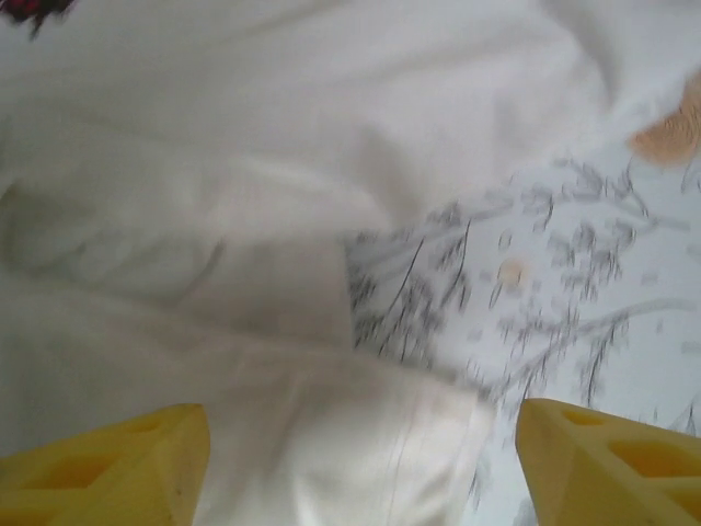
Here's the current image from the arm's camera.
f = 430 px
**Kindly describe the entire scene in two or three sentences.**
Pale, wrinkled fabric covers much of the view, including the top and the lower left. On the right, a white surface decorated with grey branches and leaves is visible, with a blurred orange-brown patch near the right edge and a small dark red area in the upper left corner. Two yellow gripper fingers extend into the frame from the bottom corners.

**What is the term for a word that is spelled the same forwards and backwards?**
Such a word is called a palindrome.

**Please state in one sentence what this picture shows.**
The picture shows a blurry close view of pale, crumpled fabric lying on a white surface with a grey branch-and-leaf pattern, with two yellow gripper fingers at the lower edge.

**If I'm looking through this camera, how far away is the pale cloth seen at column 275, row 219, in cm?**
Somewhere near 16.5cm.

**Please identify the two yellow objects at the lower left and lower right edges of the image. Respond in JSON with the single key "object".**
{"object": "gripper fingers"}

